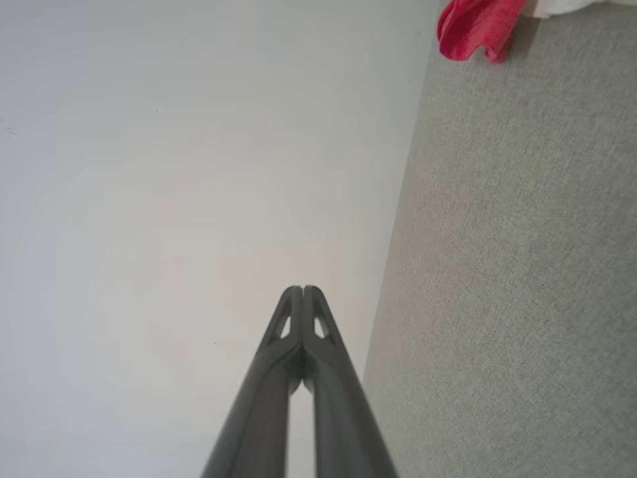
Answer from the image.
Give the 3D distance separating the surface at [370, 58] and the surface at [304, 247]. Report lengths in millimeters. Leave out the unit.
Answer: 342
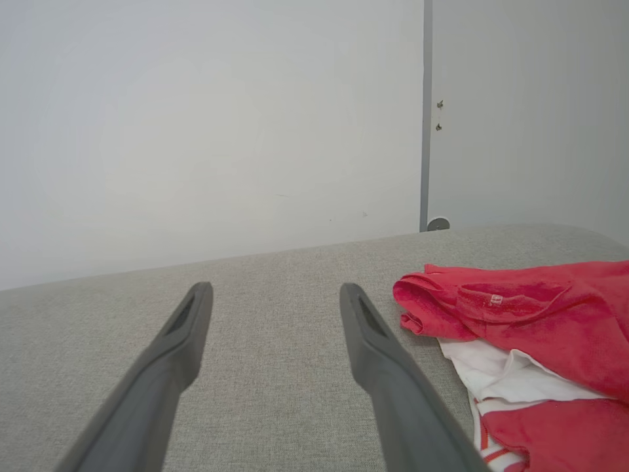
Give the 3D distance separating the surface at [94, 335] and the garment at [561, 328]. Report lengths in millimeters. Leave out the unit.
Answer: 398
